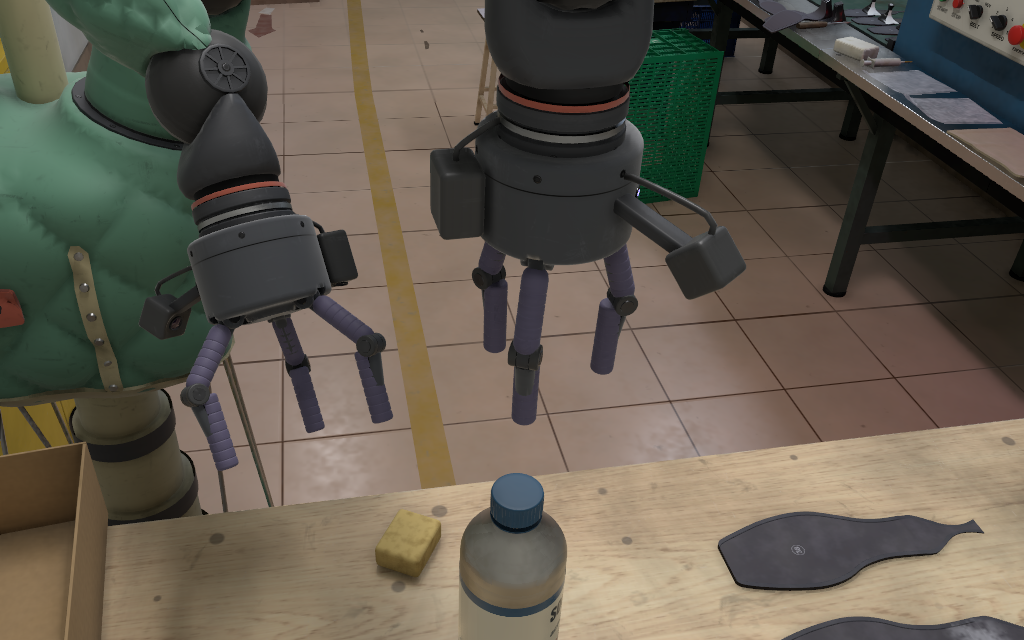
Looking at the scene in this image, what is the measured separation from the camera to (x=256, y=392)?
2296 mm

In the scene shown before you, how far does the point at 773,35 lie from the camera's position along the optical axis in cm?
300.7

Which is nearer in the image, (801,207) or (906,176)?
(801,207)

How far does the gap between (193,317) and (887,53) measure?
2145 millimetres

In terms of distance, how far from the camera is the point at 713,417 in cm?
229.4

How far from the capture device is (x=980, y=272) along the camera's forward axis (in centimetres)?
296.1

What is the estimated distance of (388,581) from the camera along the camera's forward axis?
2.379ft

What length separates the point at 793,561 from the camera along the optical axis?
756 millimetres

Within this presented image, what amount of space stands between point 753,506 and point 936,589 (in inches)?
6.32

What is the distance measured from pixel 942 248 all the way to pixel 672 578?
2.751 m

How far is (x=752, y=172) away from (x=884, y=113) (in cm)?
108.2

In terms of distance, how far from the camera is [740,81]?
172.96 inches

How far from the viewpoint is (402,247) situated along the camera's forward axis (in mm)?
2929

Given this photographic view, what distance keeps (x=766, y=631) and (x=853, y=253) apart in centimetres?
223.0

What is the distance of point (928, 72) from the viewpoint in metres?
2.308

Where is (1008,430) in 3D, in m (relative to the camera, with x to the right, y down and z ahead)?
(0.511, 0.114, 0.915)

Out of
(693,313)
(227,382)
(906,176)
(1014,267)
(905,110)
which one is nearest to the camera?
(905,110)

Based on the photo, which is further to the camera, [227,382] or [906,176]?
[906,176]

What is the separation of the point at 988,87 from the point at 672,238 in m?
2.062

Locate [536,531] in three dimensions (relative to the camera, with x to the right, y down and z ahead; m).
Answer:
(0.016, 0.136, 0.573)

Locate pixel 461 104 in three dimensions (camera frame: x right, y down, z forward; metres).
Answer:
(-0.226, -0.966, 3.984)

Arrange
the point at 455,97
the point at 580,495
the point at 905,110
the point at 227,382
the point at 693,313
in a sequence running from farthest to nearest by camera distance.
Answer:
the point at 455,97 > the point at 693,313 > the point at 227,382 > the point at 905,110 > the point at 580,495

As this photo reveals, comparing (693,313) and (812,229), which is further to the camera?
(812,229)
